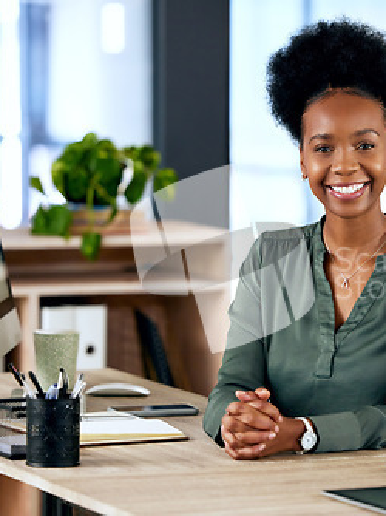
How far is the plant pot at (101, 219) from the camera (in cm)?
455.5
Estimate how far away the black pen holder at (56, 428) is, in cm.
288.3
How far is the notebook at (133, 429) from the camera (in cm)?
312.8
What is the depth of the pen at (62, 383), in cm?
291.9
